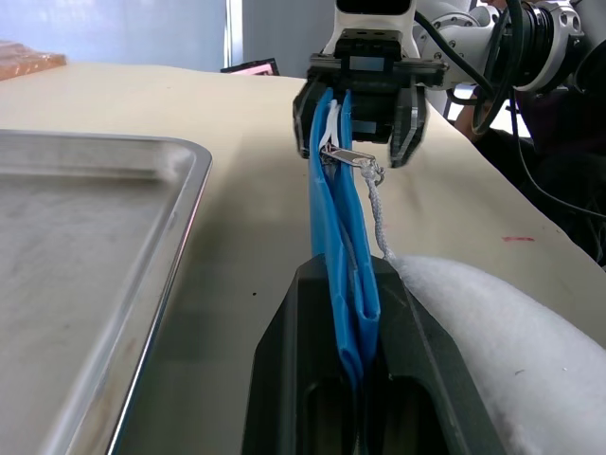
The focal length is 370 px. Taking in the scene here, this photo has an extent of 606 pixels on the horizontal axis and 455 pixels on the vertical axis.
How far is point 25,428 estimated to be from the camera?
0.12m

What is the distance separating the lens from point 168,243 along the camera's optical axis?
0.17 metres

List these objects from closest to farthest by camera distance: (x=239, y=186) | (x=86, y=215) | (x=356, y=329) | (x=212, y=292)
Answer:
(x=356, y=329)
(x=212, y=292)
(x=86, y=215)
(x=239, y=186)

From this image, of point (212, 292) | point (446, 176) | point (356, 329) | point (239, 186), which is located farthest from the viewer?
point (446, 176)

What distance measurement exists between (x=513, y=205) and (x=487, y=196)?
0.064ft

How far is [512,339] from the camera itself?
0.244 feet

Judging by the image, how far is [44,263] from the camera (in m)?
0.19

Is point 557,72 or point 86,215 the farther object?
point 557,72

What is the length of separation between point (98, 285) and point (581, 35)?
0.35 metres

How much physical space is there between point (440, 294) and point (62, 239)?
0.21m

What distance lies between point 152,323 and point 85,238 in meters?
0.11

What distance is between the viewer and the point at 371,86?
0.21 metres

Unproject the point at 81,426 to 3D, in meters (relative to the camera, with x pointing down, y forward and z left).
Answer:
(0.053, 0.098, 0.059)

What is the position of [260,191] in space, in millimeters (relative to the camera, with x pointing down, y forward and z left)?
(-24, 263, 30)

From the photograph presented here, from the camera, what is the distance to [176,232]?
0.580ft

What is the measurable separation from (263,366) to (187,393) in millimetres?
86

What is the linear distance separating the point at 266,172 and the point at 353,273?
0.23 metres

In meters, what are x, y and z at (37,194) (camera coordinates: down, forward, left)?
(-0.021, 0.251, 0.181)

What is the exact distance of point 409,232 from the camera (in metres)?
0.23

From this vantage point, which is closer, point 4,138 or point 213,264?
point 213,264

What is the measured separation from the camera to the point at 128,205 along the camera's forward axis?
0.24m

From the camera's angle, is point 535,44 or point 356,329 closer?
point 356,329

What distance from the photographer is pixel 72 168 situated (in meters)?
0.28
